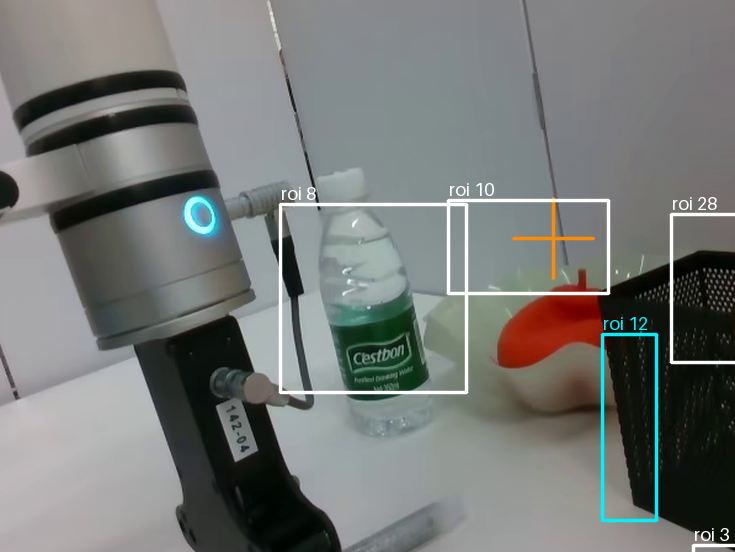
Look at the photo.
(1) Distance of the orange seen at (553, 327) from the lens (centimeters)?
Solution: 47.7
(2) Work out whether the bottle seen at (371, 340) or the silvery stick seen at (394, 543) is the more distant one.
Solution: bottle
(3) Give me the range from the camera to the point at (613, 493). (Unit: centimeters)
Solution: 38.0
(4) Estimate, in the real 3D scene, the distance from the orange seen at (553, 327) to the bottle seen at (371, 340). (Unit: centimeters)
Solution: 11.8
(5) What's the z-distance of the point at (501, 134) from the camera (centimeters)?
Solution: 67.9
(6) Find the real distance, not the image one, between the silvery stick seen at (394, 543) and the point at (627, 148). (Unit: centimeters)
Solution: 36.1
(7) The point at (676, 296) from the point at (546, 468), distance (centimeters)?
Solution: 12.2
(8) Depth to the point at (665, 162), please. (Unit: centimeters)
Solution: 55.0
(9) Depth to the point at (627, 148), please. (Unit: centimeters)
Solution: 57.4
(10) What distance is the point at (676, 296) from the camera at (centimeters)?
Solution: 36.8
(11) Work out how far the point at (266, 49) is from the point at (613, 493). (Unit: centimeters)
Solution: 72.0
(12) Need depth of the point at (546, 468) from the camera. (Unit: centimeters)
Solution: 41.8
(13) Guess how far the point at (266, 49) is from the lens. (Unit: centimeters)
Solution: 93.0
